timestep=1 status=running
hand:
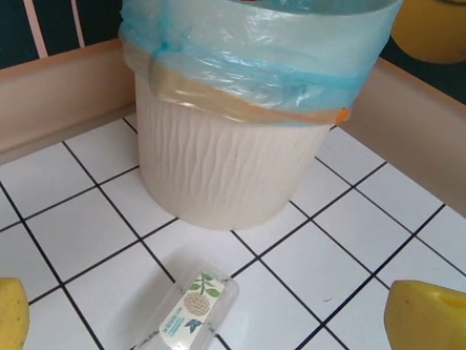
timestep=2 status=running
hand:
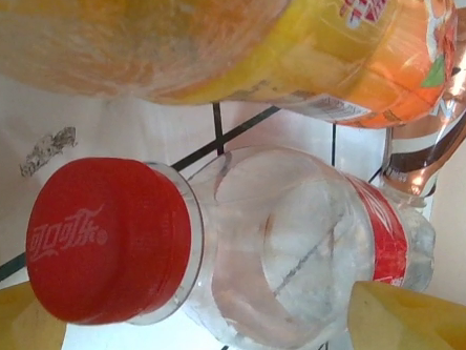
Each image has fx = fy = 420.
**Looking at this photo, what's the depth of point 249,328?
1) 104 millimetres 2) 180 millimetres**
1)

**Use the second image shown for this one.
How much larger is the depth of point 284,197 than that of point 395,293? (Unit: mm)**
20 millimetres

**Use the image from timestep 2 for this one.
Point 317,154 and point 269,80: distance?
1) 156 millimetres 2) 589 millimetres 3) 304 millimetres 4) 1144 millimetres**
1)

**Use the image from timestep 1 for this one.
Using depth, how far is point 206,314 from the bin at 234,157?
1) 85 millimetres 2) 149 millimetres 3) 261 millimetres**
2)

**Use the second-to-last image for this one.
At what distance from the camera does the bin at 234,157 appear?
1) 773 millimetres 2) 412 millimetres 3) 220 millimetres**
2)

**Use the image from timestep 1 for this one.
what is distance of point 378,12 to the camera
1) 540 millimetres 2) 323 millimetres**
2)

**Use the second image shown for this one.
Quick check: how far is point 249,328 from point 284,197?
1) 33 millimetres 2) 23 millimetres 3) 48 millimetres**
1)

